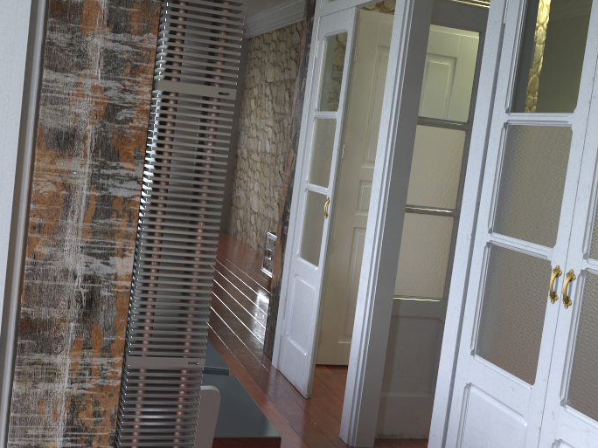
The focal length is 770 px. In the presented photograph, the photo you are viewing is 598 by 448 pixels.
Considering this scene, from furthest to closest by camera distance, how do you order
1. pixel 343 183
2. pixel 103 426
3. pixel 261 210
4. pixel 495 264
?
pixel 261 210 → pixel 343 183 → pixel 495 264 → pixel 103 426

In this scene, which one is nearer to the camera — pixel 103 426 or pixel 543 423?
pixel 103 426

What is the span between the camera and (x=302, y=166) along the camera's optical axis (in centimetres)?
472

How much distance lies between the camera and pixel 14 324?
110 cm

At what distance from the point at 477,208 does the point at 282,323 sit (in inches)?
85.8

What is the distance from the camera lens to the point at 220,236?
10.6m

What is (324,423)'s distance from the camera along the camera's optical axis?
4037 millimetres

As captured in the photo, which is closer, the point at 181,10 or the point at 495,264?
the point at 181,10

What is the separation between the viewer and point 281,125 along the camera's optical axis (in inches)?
361

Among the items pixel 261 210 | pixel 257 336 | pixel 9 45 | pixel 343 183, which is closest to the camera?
pixel 9 45

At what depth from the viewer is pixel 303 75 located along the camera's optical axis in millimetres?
4890

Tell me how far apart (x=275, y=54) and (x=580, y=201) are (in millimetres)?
7598

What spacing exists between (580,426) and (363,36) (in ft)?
10.1

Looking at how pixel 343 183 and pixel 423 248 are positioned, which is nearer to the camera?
pixel 423 248

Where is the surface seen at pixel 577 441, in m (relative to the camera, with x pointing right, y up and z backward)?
(0.81, -0.63, -2.33)

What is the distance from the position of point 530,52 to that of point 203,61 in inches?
73.1

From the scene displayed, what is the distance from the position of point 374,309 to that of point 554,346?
1335mm

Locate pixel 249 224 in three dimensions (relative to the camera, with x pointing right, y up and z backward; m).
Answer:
(-0.65, 0.00, -10.12)

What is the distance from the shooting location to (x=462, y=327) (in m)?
2.95

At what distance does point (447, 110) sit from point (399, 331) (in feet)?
3.66

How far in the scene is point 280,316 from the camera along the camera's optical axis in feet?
16.0

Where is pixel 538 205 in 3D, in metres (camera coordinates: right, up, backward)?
(0.79, 0.06, -2.60)

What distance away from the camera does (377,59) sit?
4890 millimetres
